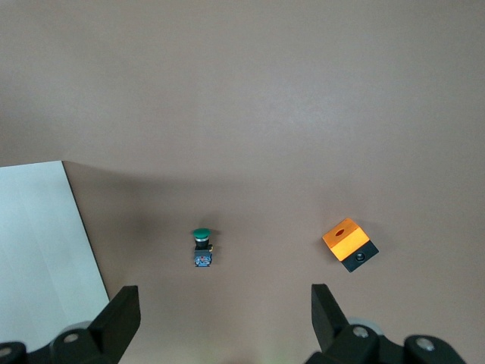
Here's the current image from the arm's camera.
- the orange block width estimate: 72 millimetres
